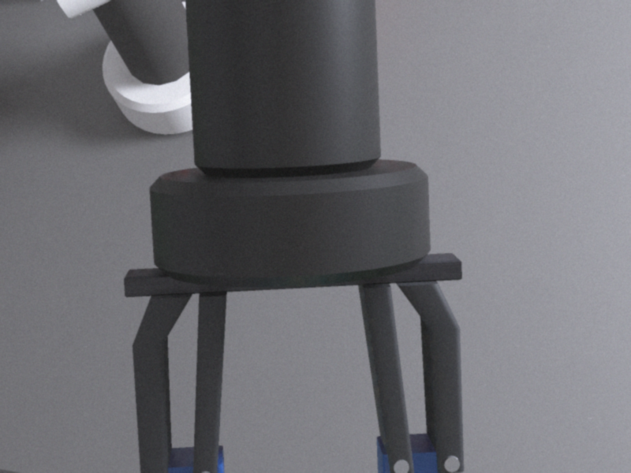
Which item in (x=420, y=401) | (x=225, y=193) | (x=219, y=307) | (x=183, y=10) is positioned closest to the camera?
(x=225, y=193)

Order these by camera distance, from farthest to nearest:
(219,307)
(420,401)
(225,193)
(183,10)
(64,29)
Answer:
1. (64,29)
2. (183,10)
3. (420,401)
4. (219,307)
5. (225,193)

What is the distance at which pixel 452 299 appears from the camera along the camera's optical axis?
2.493 ft

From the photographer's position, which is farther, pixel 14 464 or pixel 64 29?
pixel 64 29

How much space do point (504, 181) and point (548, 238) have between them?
1.88 inches

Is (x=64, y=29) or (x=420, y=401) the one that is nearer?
(x=420, y=401)

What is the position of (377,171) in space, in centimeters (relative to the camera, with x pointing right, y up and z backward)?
(1.7, 1.8, -35.8)

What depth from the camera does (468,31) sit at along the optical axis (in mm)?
844

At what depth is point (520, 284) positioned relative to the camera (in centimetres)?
75.5

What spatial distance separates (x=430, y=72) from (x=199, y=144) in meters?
0.491

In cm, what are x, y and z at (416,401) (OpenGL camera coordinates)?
(5.8, -9.5, -73.6)

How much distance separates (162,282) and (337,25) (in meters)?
0.090

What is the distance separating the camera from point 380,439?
395 millimetres

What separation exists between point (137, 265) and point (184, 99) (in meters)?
0.111

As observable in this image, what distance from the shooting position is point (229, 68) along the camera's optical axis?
13.74 inches

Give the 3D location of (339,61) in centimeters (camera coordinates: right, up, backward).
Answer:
(0.7, 4.8, -35.0)

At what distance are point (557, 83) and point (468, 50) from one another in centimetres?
6.3

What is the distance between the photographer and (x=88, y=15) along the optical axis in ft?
3.016

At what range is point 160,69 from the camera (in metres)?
0.819

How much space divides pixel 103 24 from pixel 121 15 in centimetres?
2.5

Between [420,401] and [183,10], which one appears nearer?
[420,401]

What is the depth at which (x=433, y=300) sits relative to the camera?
372 millimetres

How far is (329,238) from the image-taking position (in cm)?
33.9
